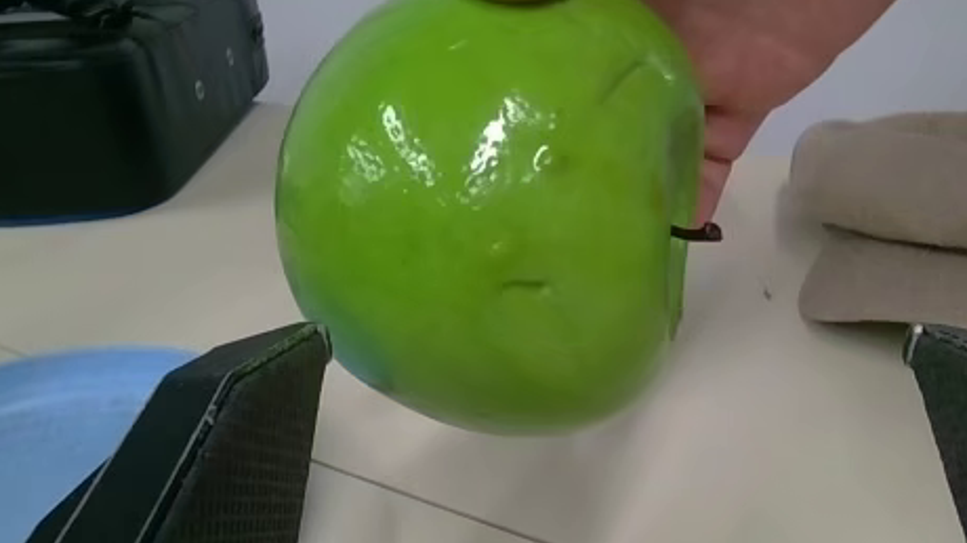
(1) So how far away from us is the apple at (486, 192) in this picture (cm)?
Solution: Its depth is about 10.3 centimetres.
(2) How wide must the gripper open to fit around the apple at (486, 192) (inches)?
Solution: It's about 2.4 inches across.
